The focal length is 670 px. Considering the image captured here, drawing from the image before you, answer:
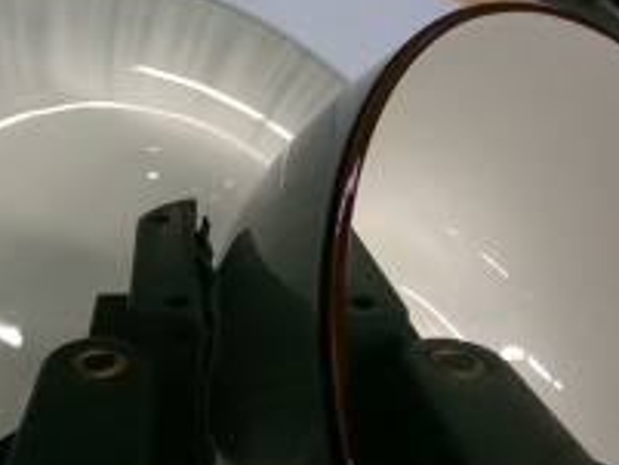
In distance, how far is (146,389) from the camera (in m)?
0.067

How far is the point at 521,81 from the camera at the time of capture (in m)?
0.150

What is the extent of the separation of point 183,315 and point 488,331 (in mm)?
128

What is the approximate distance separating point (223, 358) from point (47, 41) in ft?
0.357

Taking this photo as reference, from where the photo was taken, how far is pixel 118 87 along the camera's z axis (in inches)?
7.08

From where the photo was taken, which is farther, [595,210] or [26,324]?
[595,210]

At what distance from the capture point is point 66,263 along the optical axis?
6.03 inches

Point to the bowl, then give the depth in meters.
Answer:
[586,250], 0.188 meters

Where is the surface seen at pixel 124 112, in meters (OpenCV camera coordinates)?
(-0.052, -0.034, 0.181)

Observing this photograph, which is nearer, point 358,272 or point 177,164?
point 358,272

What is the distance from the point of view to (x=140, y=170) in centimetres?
17.8

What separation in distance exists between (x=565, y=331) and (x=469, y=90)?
0.078m

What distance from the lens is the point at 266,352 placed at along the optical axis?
84 mm

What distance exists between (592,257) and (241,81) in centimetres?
10.6

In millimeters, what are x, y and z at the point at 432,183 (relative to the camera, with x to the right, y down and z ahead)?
(29, -12, 176)

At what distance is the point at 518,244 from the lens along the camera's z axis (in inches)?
7.42

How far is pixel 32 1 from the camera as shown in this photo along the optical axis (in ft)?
0.499

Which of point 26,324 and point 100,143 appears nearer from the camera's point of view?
point 26,324
